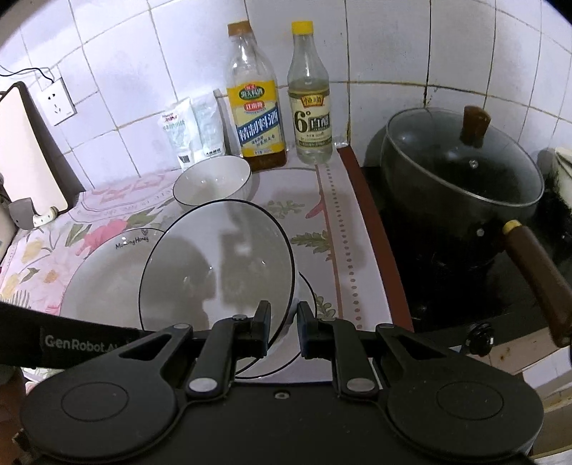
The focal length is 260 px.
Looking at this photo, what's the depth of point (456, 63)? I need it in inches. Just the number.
12.7
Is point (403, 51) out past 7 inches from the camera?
Yes.
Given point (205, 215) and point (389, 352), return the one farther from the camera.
point (205, 215)
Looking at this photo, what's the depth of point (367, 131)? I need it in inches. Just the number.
18.0
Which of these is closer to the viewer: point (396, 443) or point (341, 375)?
point (396, 443)
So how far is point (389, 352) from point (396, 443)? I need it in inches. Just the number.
1.5
